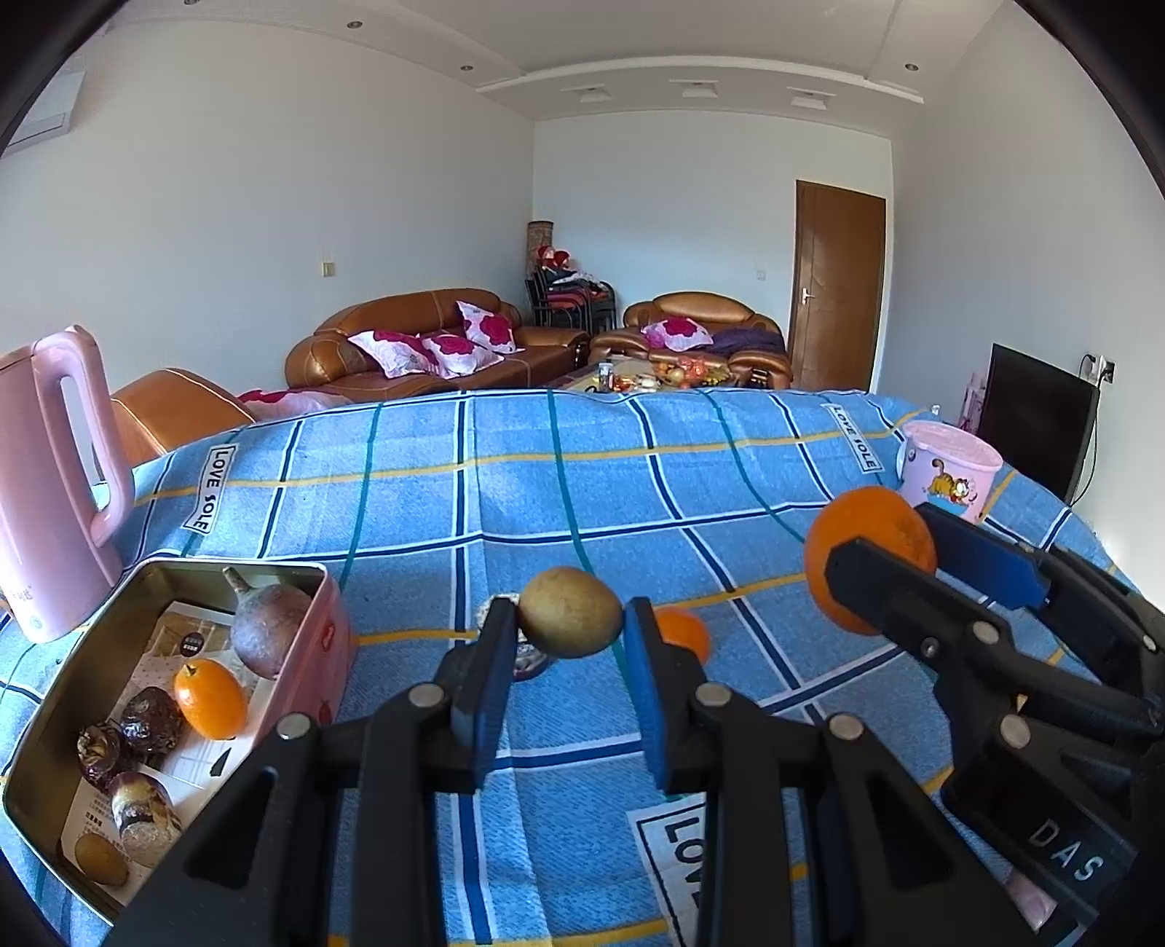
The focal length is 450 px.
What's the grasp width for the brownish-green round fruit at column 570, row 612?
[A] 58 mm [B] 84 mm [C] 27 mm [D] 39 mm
C
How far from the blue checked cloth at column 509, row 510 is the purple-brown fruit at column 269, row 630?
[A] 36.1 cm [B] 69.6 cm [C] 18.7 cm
C
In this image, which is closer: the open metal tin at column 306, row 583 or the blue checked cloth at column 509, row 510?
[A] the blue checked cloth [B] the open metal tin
B
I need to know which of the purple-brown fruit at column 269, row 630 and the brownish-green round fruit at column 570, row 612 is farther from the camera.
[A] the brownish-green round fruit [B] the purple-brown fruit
B
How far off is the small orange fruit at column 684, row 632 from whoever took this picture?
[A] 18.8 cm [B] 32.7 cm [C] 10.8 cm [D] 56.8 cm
A
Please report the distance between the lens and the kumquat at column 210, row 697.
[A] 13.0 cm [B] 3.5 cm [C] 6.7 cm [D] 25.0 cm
A
